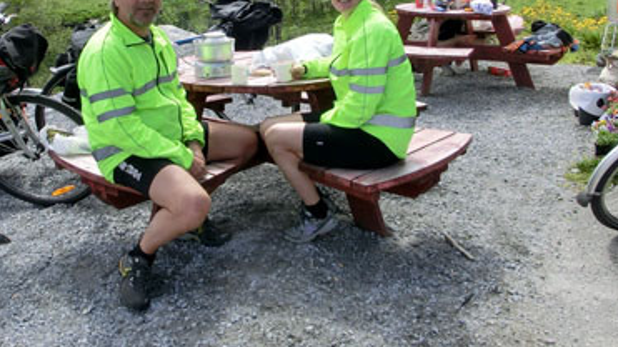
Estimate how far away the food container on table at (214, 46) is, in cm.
400.4
